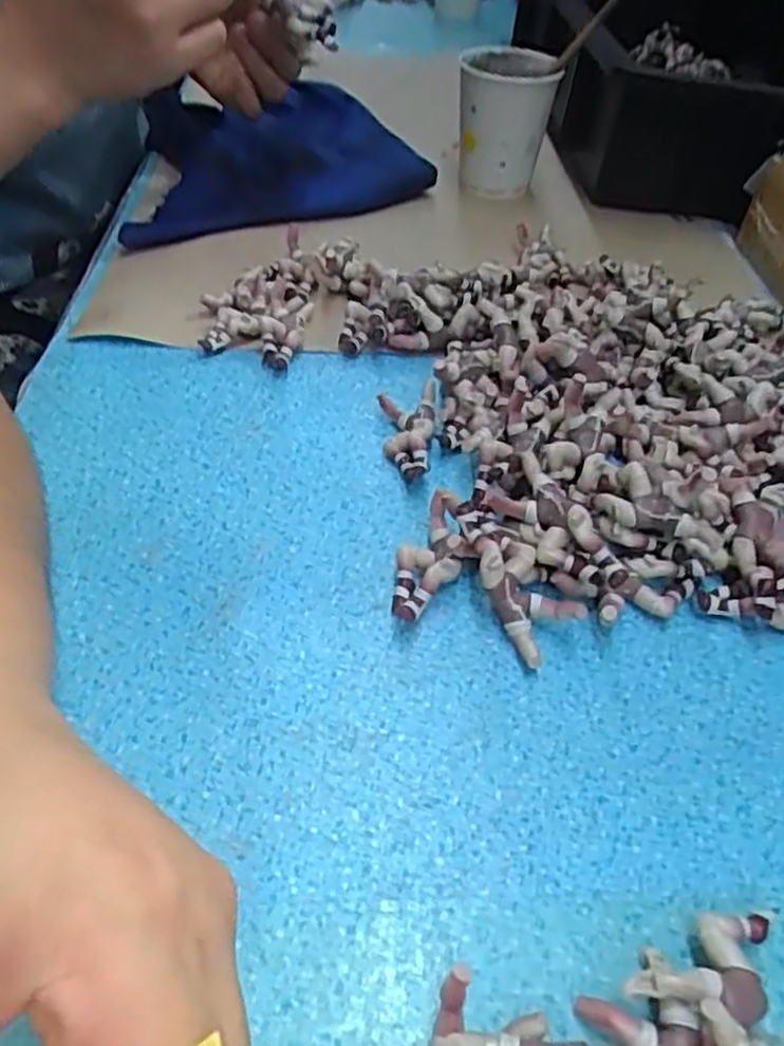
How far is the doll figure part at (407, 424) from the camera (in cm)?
36.4
